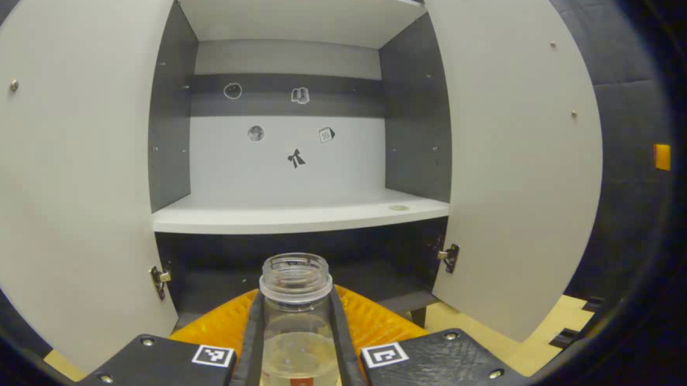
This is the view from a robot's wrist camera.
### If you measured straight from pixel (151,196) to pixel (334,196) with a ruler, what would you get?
439 millimeters

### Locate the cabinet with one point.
(297,73)

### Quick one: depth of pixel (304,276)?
124 millimeters

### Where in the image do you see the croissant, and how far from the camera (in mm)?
croissant not visible

